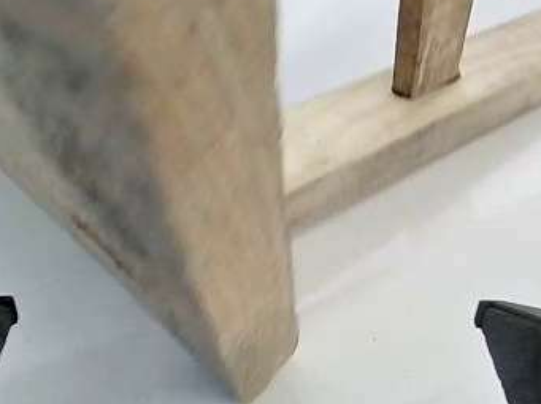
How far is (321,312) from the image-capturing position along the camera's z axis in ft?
0.501

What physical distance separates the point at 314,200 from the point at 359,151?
0.025 meters

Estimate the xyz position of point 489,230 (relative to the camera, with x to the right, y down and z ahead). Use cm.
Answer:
(7.9, 1.1, 17.8)

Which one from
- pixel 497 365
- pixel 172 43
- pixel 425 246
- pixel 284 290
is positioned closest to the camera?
pixel 172 43

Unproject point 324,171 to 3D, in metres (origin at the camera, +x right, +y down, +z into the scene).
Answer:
(0.019, -0.010, 0.175)

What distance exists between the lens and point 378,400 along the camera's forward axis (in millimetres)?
131

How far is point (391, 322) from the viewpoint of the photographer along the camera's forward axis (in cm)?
15.0

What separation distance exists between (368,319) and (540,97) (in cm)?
14.0

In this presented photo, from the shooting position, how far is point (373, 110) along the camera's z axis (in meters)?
0.198

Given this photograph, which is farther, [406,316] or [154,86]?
[406,316]

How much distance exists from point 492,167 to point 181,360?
0.144 m

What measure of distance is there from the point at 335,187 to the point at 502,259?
2.45 inches

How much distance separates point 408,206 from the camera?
0.186 meters

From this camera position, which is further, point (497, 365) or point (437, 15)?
point (437, 15)

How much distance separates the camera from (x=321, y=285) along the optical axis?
0.161 metres

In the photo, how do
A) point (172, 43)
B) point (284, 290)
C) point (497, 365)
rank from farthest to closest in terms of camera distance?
point (284, 290)
point (497, 365)
point (172, 43)

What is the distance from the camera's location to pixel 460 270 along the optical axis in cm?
16.5

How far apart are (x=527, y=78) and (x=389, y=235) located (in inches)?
3.78

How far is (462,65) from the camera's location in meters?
0.217

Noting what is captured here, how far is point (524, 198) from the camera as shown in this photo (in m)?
0.189

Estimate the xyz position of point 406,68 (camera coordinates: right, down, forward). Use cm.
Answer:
(5.2, -5.0, 19.8)

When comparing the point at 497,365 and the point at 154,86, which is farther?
the point at 497,365

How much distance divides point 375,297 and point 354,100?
84 mm
